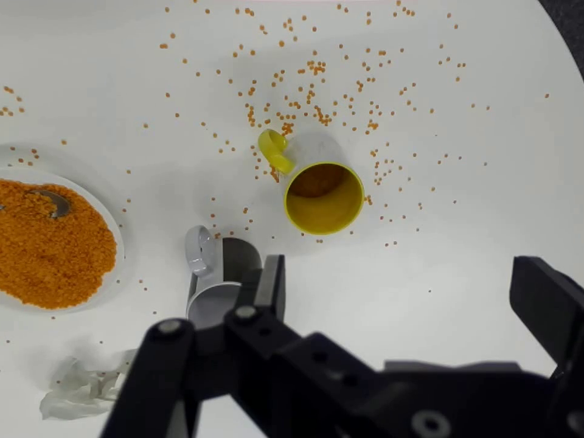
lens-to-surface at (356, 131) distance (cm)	48
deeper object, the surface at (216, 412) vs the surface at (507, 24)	surface at (216, 412)
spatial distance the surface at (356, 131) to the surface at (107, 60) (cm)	27
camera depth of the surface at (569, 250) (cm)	62
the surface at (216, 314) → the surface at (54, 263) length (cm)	20
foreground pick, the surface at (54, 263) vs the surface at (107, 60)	surface at (107, 60)
